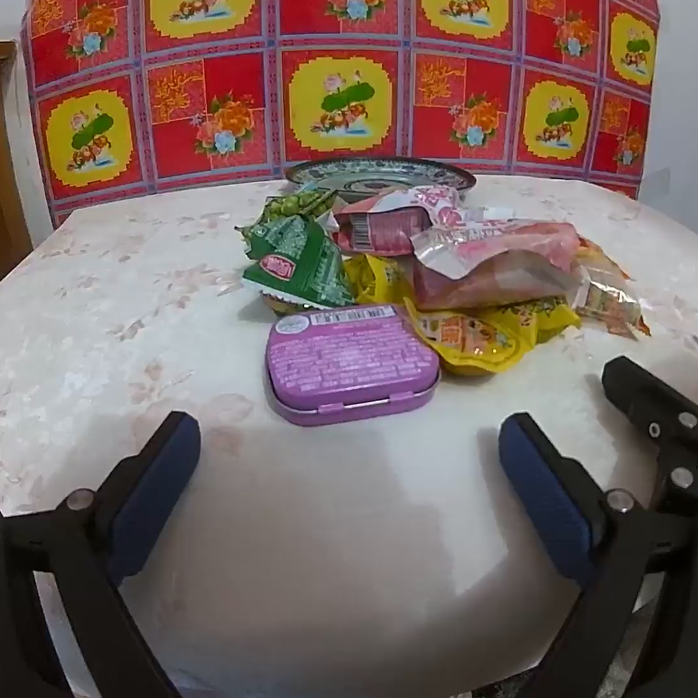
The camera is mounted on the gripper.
Give me the width of the purple tin, please. [metres] Round it.
0.05 m
What is the true 3D distance from the green packet seen at column 297, row 266 to the purple tin seen at column 343, row 364? [metres] Round it.
0.05 m
From this vantage point, how far off is the green packet seen at column 297, row 266? [metres] Round it.
0.16 m
